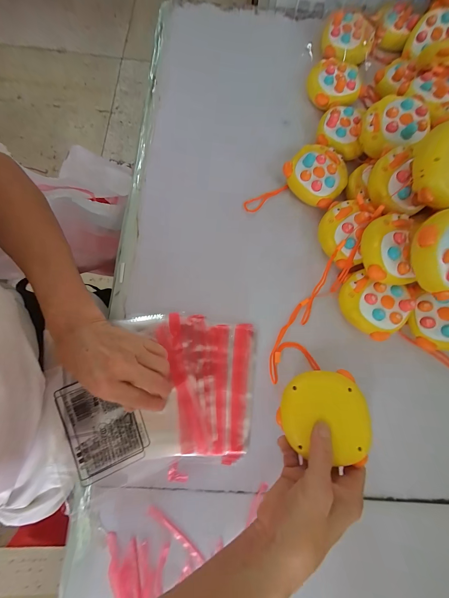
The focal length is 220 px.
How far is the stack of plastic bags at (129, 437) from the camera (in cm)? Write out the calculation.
Edge pixels: (54, 397), (251, 397)
Physical span ≈ 23.8 cm
Apparent span = 251 − 54 = 197 px
Distance = focal length × physical span / apparent span = 220 × 23.8 / 197 = 26.6 cm
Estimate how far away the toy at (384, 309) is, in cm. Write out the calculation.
Edge pixels: (338, 293), (408, 320)
Physical span ≈ 9.6 cm
Apparent span = √((408 − 338)² + (320 − 293)²) = 75 px
Distance = focal length × physical span / apparent span = 220 × 9.6 / 75 = 28.2 cm
